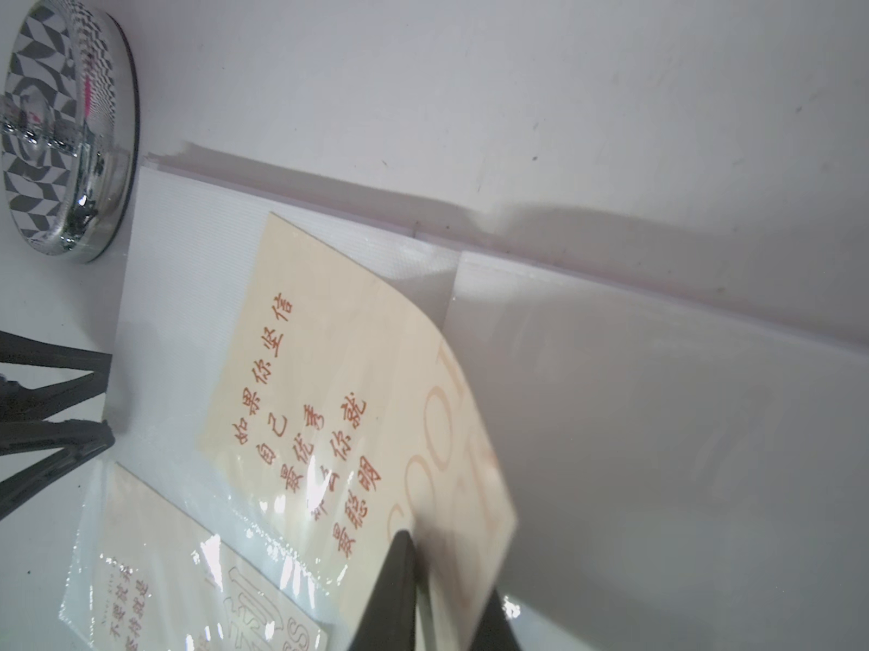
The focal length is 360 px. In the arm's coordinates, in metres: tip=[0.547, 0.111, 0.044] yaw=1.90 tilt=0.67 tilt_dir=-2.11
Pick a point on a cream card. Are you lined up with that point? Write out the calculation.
Cream card: at (178, 595)
Spot straight below the gripper: (446, 507)
Error right in the image ≈ -0.132 m
Error up in the image ≈ -0.063 m
Image right, in the arm's axes = (cos(yaw), sin(yaw)) = (cos(1.90), sin(1.90)) = (-0.323, 0.946)
Image up, in the arm's axes = (-sin(yaw), cos(yaw)) = (-0.946, -0.323)
Move = error right × image right + error up × image up = -0.132 × (-0.323, 0.946) + (-0.063) × (-0.946, -0.323) = (0.102, -0.105) m
New position = tip + move = (0.547, 0.111) + (0.102, -0.105) = (0.649, 0.006) m
Length of the move = √(0.102² + (-0.105)²) = 0.146 m
Lined up (within 0.02 m)? 0.146 ≥ 0.02, so no
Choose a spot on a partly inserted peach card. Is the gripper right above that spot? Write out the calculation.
Partly inserted peach card: at (345, 432)
Spot straight below the gripper: (446, 507)
Error right in the image ≈ -0.033 m
Error up in the image ≈ 0.020 m
Image right, in the arm's axes = (cos(yaw), sin(yaw)) = (cos(1.90), sin(1.90)) = (-0.323, 0.946)
Image up, in the arm's axes = (-sin(yaw), cos(yaw)) = (-0.946, -0.323)
Move = error right × image right + error up × image up = -0.033 × (-0.323, 0.946) + 0.020 × (-0.946, -0.323) = (-0.008, -0.038) m
New position = tip + move = (0.547, 0.111) + (-0.008, -0.038) = (0.539, 0.073) m
Length of the move = √((-0.008)² + (-0.038)²) = 0.039 m
Lined up (within 0.02 m)? 0.039 ≥ 0.02, so no
